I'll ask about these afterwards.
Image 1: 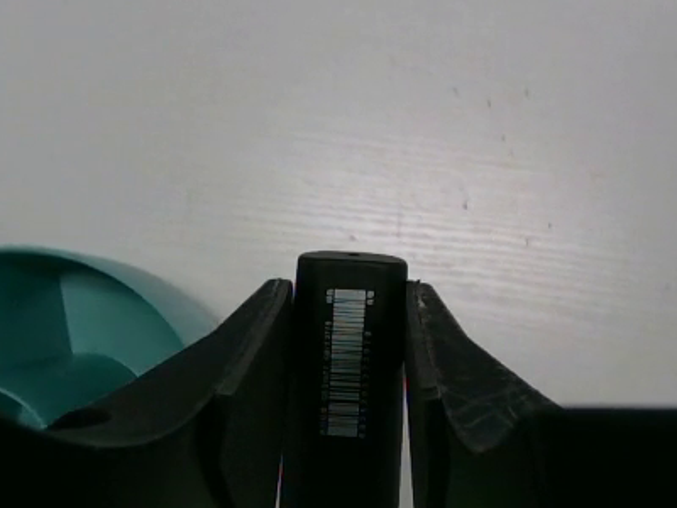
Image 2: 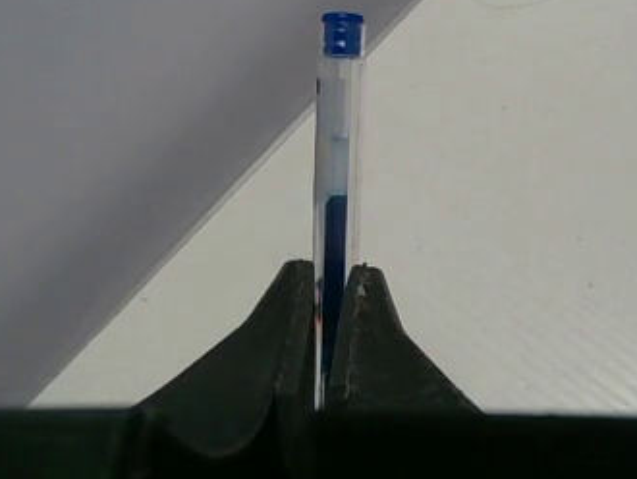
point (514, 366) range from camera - 28.4 cm
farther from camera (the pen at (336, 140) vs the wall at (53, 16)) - the wall
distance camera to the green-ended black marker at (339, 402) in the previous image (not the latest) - 13.5 cm
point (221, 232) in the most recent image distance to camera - 35.3 cm
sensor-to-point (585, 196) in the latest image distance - 30.1 cm
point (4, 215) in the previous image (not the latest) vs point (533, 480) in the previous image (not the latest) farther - point (4, 215) in the previous image (not the latest)
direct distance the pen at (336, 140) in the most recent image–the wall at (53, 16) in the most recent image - 18.7 cm
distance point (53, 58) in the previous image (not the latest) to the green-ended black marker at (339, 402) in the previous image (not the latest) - 28.5 cm
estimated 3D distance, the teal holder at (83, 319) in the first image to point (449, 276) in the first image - 16.9 cm
